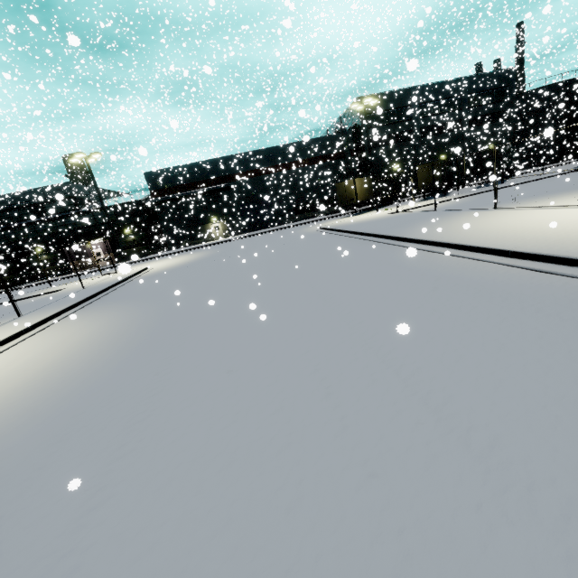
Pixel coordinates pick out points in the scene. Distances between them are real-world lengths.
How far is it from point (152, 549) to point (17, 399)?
538cm

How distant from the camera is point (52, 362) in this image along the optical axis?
7379mm

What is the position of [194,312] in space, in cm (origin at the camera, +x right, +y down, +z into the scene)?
(-293, 74, 897)

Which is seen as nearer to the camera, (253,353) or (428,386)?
(428,386)

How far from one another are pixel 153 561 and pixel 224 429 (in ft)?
4.58

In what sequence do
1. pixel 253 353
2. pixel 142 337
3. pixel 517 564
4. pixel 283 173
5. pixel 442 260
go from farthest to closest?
pixel 283 173 > pixel 442 260 > pixel 142 337 > pixel 253 353 > pixel 517 564

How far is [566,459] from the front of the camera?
2393 mm

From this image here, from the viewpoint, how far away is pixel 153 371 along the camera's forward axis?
563 cm

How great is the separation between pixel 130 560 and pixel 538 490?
3.28m

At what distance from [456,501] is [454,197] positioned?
2884 cm

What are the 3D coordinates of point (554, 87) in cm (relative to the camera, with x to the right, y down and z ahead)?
(4185, -3176, 4547)

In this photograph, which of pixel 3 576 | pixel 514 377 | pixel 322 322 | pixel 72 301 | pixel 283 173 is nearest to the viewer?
pixel 3 576

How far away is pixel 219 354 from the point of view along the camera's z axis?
226 inches

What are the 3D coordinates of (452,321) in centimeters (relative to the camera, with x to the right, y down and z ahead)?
(282, 57, 500)

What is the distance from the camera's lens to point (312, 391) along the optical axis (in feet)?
13.0

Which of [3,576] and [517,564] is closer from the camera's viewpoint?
[517,564]

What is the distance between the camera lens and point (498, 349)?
13.1 feet

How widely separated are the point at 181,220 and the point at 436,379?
43.4m

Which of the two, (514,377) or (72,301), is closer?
(514,377)

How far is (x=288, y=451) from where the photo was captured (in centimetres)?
307

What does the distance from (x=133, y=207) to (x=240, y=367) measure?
40.8 meters

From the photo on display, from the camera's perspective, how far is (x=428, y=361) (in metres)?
4.06

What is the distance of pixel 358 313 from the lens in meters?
6.18
